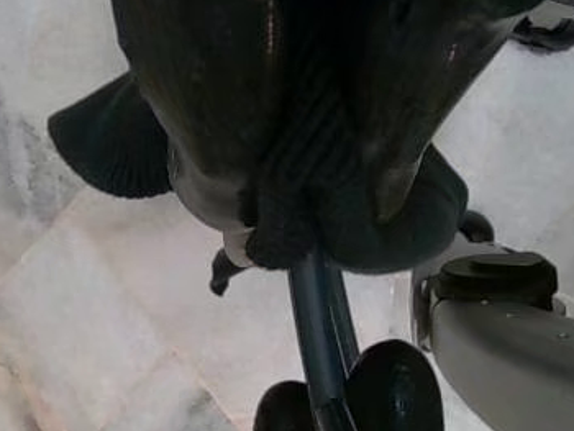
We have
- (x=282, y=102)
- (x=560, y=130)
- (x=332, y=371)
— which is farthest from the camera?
(x=560, y=130)

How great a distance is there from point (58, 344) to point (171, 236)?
0.215 meters

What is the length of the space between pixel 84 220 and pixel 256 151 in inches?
30.41

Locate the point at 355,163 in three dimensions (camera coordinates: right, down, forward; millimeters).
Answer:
(8, -6, 76)

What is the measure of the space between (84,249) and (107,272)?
0.134 feet

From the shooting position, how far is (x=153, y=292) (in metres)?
0.820

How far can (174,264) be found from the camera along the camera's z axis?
81.4cm

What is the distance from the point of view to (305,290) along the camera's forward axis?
9.8cm

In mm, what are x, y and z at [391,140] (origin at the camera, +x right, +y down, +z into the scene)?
(11, -8, 71)

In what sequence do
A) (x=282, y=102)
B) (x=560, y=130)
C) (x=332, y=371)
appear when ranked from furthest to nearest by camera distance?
(x=560, y=130)
(x=332, y=371)
(x=282, y=102)

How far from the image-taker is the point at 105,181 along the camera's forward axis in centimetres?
14.3

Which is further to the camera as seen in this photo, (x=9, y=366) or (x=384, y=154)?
(x=9, y=366)

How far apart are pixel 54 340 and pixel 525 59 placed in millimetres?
663

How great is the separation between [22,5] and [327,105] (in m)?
0.798

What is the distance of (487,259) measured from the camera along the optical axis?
463 millimetres

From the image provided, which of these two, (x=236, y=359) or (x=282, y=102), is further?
(x=236, y=359)

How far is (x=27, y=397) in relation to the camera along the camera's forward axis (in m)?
0.845

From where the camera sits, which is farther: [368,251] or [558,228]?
[558,228]

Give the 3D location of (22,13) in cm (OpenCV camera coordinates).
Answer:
(-31.1, -23.6, 76.6)

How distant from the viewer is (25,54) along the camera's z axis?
77.3 cm

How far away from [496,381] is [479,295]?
0.082 metres

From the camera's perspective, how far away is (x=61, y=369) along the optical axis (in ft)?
2.749

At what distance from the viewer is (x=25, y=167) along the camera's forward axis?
794 mm
